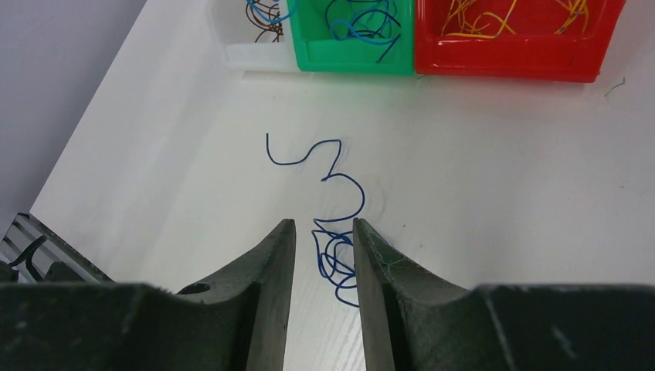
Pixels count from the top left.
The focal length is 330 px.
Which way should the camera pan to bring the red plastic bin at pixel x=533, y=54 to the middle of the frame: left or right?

Right

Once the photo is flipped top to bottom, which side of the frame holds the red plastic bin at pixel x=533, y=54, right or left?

Right

